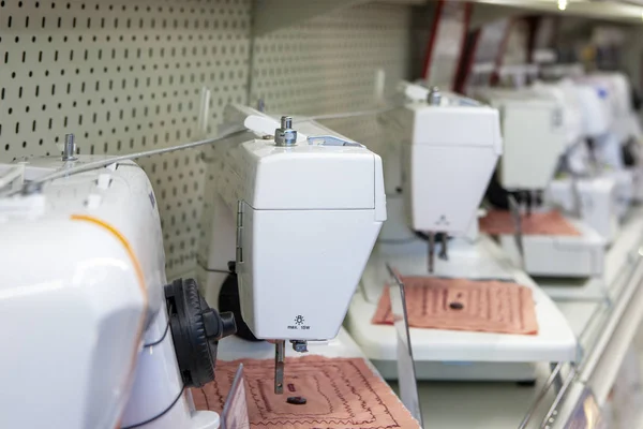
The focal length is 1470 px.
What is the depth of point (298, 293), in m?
1.15
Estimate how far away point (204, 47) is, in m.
1.59
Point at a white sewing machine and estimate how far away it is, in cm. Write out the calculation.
Position in the image: (449, 209)
Opposite edges: (419, 87), (468, 379)
Size in the image = sqrt((468 - 419)^2 + (379 - 87)^2) = 296 px
Actual size ≈ 30.6 cm
Distance from the camera = focal length * actual size / size in the image = 1470 * 30.6 / 296 = 152.0 cm
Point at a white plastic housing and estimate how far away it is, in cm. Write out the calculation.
Position in the image: (294, 226)
Opposite edges: (296, 119), (298, 338)
Size in the image = sqrt((298 - 296)^2 + (338 - 119)^2) = 219 px
Actual size ≈ 17.0 cm
Distance from the camera = focal length * actual size / size in the image = 1470 * 17.0 / 219 = 114.1 cm
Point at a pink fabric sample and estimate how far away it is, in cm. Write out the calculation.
Position in the image: (464, 305)
Opposite edges: (380, 300), (535, 311)
Size in the image = sqrt((535 - 380)^2 + (311 - 300)^2) = 155 px
Actual size ≈ 16.8 cm
Distance from the camera = focal length * actual size / size in the image = 1470 * 16.8 / 155 = 159.3 cm
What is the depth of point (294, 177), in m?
1.12
